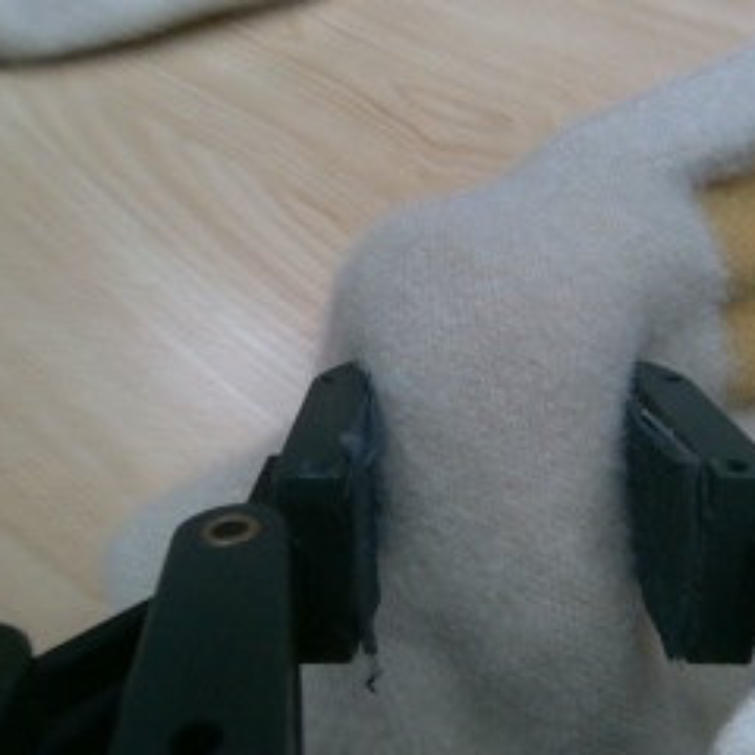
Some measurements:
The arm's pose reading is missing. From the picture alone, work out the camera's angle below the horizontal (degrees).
61 deg.
